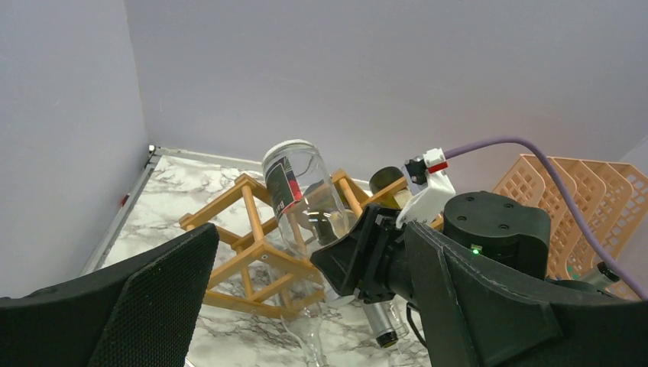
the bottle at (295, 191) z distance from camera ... 0.423 m
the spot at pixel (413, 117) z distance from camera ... 0.765 m
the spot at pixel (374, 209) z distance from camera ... 0.317 m
